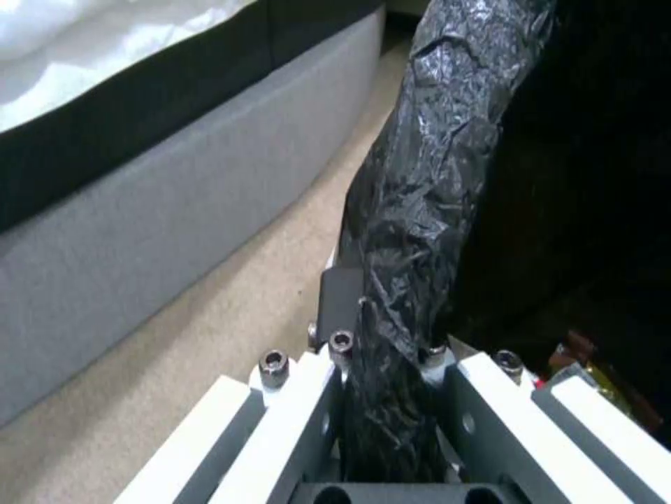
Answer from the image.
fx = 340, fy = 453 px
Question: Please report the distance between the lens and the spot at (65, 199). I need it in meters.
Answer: 0.352 m

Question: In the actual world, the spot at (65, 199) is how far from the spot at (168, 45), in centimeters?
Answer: 16.0 cm

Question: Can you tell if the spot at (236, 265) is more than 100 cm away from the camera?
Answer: Nope

